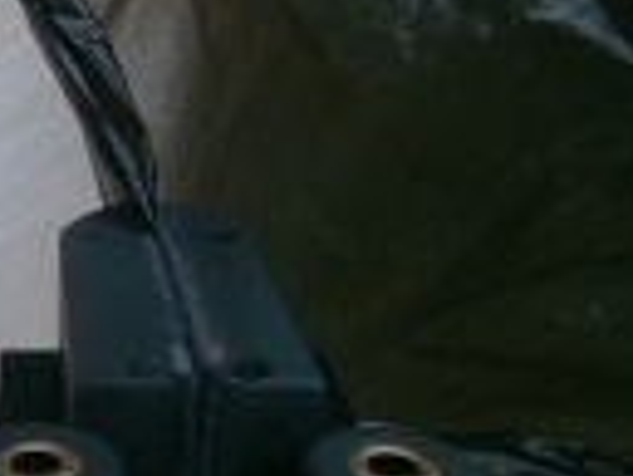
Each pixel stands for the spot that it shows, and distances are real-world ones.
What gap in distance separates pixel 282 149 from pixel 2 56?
7.04 inches

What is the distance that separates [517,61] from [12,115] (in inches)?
7.70

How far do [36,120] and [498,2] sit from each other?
19.3 cm

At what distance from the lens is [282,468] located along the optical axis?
8.4 centimetres

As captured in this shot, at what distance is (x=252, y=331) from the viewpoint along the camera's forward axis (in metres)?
0.089

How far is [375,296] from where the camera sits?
14.5 centimetres

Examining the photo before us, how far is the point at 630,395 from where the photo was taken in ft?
0.444

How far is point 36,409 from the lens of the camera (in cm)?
8.9

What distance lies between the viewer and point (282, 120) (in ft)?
0.469

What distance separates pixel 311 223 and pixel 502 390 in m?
0.032

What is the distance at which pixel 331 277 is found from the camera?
0.147 meters

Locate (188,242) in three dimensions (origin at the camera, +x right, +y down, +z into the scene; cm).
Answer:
(-1.3, 0.0, 11.0)

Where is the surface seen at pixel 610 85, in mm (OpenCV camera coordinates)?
(28, -15, 117)

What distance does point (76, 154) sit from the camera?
0.932 feet

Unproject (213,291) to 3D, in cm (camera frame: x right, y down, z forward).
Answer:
(-0.9, 0.5, 9.5)

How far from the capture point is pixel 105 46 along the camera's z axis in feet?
0.398
